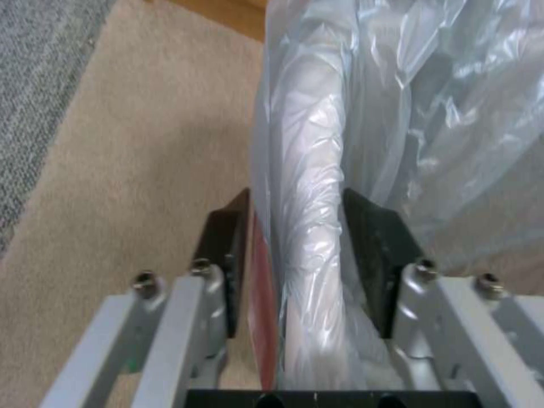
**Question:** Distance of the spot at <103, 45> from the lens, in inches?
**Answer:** 14.0 in

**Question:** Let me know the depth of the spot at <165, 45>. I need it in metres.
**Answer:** 0.377 m

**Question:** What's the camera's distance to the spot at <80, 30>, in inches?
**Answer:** 13.9 in

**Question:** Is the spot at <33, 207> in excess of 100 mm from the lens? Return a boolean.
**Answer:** True

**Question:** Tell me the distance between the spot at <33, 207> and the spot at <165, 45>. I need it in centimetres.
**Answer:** 21.7 cm

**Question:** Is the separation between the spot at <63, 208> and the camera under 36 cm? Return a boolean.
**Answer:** True

